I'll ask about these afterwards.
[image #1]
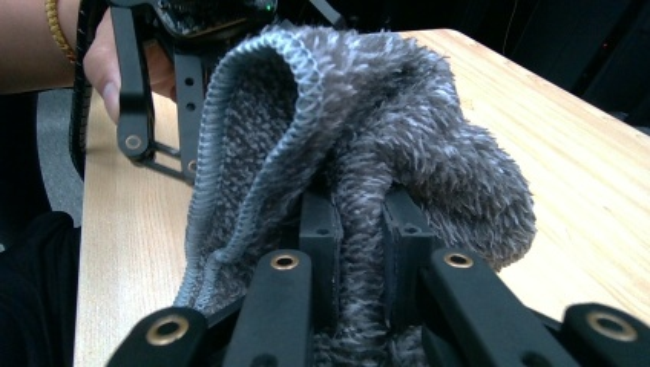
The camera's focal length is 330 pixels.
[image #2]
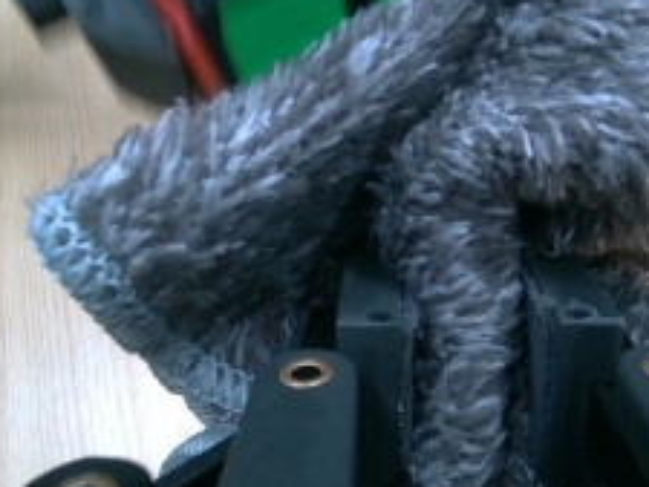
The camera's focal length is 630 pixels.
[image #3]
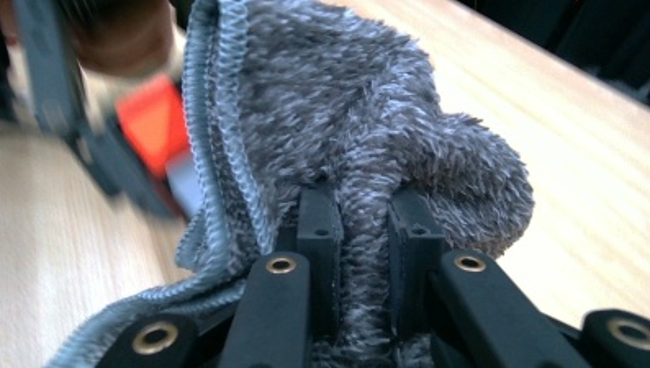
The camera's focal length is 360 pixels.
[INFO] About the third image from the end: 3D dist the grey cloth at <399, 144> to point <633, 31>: 59 inches
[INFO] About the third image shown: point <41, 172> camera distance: 10 inches
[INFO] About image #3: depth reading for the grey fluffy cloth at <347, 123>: 4 inches
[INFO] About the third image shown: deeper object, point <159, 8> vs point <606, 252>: point <606, 252>
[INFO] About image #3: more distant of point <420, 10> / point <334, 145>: point <420, 10>
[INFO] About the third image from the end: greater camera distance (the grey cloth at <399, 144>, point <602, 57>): point <602, 57>
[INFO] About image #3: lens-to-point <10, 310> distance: 7 inches
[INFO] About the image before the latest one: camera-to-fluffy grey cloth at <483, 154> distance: 3 inches
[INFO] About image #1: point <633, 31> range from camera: 43 inches
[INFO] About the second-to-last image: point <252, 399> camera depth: 3 inches
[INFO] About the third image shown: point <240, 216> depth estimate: 4 inches
